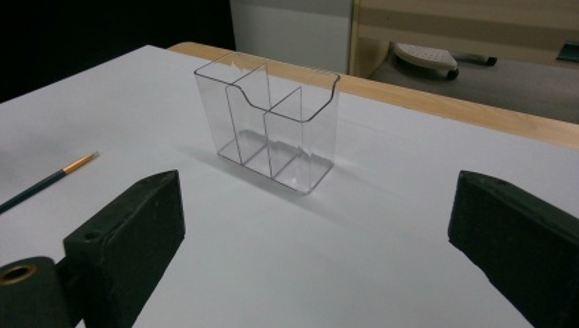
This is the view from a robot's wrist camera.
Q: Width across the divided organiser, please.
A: 5.3in.
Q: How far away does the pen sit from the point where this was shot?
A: 13.1in.
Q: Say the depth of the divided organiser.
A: 9.9in.
